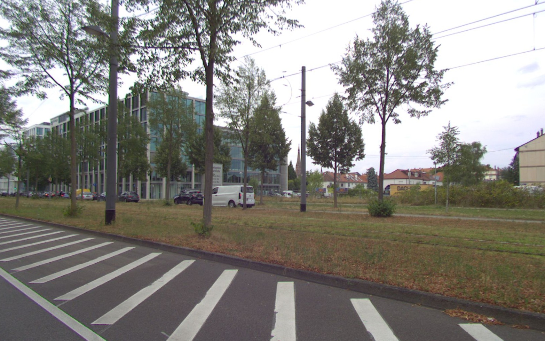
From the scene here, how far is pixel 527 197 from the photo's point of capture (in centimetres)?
3182

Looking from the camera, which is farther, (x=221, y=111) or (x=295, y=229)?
(x=221, y=111)

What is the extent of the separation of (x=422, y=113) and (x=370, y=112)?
11.0 ft

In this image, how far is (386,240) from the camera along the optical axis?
877 cm

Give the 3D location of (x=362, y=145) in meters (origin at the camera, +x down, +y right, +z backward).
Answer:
(-2.30, 8.52, -32.99)

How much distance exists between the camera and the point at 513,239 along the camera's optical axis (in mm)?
8941

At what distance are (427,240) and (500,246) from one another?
1.55 m

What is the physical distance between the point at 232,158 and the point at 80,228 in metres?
36.4

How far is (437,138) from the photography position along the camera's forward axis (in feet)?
89.1

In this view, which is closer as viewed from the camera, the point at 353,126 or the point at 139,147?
the point at 353,126

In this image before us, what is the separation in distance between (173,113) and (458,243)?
2600cm

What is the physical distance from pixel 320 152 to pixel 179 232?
23.3 m

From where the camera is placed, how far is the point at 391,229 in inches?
447

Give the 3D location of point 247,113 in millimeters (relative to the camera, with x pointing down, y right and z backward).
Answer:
(-3594, -1603, -22642)

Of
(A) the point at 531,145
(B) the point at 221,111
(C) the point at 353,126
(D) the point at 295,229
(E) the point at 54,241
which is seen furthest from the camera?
(A) the point at 531,145

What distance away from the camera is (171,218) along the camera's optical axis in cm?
1674

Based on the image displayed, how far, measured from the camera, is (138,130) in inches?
1462

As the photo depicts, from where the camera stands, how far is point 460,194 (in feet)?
118

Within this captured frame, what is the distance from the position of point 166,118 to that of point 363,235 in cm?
2354

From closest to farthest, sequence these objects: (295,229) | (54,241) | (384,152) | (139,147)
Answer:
(54,241)
(295,229)
(384,152)
(139,147)

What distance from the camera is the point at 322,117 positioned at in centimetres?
3204

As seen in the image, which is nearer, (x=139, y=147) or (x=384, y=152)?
(x=384, y=152)

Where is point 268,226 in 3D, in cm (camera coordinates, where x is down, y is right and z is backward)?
(198, -16, -1254)
